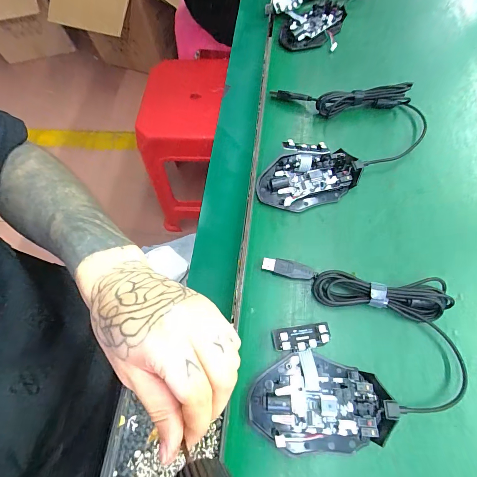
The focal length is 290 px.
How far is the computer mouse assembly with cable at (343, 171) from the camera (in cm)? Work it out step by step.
Endpoints: (260, 201), (412, 83)
Actual span: about 22.9 cm
Span in pixels = sqrt((412 - 260)^2 + (201 - 83)^2) = 192 px
Depth = focal length * actual span / span in pixels = 290 * 22.9 / 192 = 34.6 cm
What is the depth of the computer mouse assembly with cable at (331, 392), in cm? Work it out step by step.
Endpoints: (252, 385), (467, 385)
Actual span: about 19.0 cm
Span in pixels = 467 - 252 = 215 px
Depth = focal length * actual span / span in pixels = 290 * 19.0 / 215 = 25.6 cm
